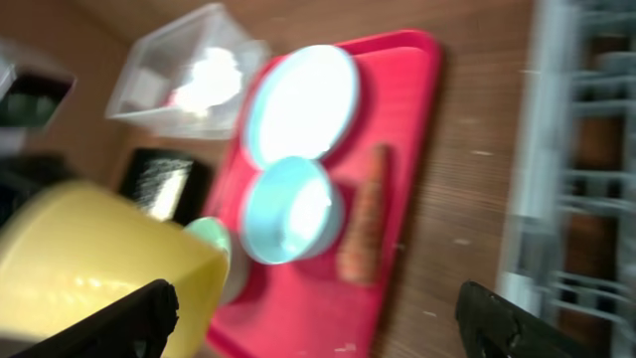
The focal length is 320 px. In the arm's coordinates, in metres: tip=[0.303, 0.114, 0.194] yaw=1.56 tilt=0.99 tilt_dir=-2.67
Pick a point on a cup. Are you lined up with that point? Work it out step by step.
Cup: at (99, 268)
Going straight down, the gripper lands at: (469, 309)
Gap right in the image ≈ -0.121 m
Gap up in the image ≈ 0.015 m
Image right, in the arm's axes = (cos(yaw), sin(yaw)) = (cos(1.56), sin(1.56)) = (0.011, 1.000)
Image up, in the arm's axes = (-sin(yaw), cos(yaw)) = (-1.000, 0.011)
Move = gap right × image right + gap up × image up = -0.121 × (0.011, 1.000) + 0.015 × (-1.000, 0.011) = (-0.016, -0.121) m
Goal = tip + move = (0.303, 0.114) + (-0.016, -0.121) = (0.287, -0.007) m
Length of the move = √((-0.016)² + (-0.121)²) = 0.122 m
Lined up (within 0.02 m)? 0.122 ≥ 0.02, so no
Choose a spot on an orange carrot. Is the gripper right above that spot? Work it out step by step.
Orange carrot: at (363, 215)
Going straight down, the gripper lands at: (469, 309)
Gap right in the image ≈ -0.075 m
Gap up in the image ≈ 0.082 m
Image right, in the arm's axes = (cos(yaw), sin(yaw)) = (cos(1.56), sin(1.56)) = (0.011, 1.000)
Image up, in the arm's axes = (-sin(yaw), cos(yaw)) = (-1.000, 0.011)
Move = gap right × image right + gap up × image up = -0.075 × (0.011, 1.000) + 0.082 × (-1.000, 0.011) = (-0.083, -0.074) m
Goal = tip + move = (0.303, 0.114) + (-0.083, -0.074) = (0.220, 0.040) m
Length of the move = √((-0.083)² + (-0.074)²) = 0.111 m
Lined up (within 0.02 m)? 0.111 ≥ 0.02, so no
